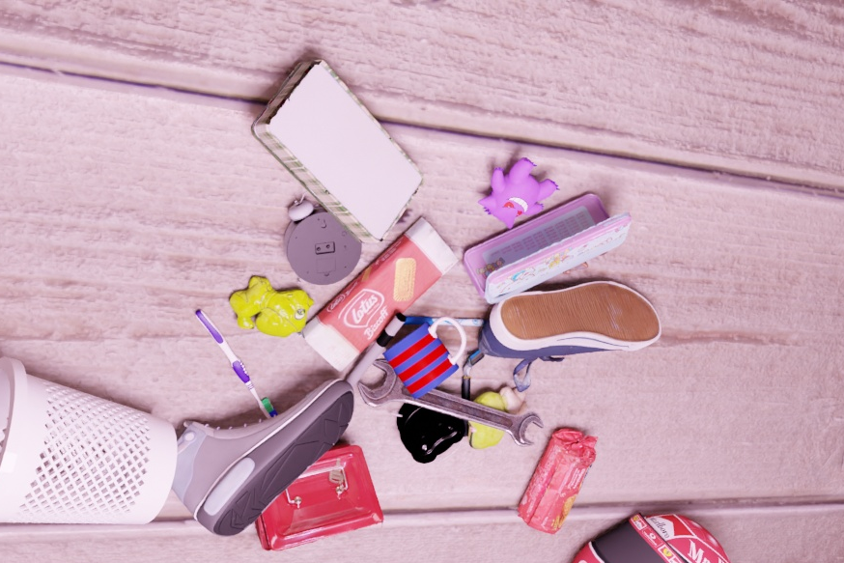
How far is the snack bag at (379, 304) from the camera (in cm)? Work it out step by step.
Edges: (319, 355), (441, 236)
Actual size parallel to the image plane ≈ 22.3 cm
Size in the image = √((441 − 319)² + (355 − 236)²) = 170 px
Focal length ≈ 890 px
Distance from the camera = focal length × actual size ÷ size in the image = 890 × 22.3 ÷ 170 = 116.7 cm
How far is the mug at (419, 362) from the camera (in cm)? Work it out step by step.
Edges: (397, 377), (463, 329)
Actual size parallel to the image plane ≈ 10.8 cm
Size in the image = √((463 − 397)² + (377 − 329)²) = 82 px
Distance from the camera = focal length × actual size ÷ size in the image = 890 × 10.8 ÷ 82 = 117.2 cm
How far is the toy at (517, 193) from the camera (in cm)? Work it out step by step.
Edges: (532, 162), (487, 213)
Actual size parallel to the image plane ≈ 8.9 cm
Size in the image = √((532 − 487)² + (213 − 162)²) = 68 px
Distance from the camera = focal length × actual size ÷ size in the image = 890 × 8.9 ÷ 68 = 116.5 cm
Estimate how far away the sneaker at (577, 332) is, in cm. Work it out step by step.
Edges: (484, 354), (644, 298)
Actual size parallel to the image plane ≈ 24.4 cm
Size in the image = √((644 − 484)² + (354 − 298)²) = 170 px
Distance from the camera = focal length × actual size ÷ size in the image = 890 × 24.4 ÷ 170 = 127.7 cm
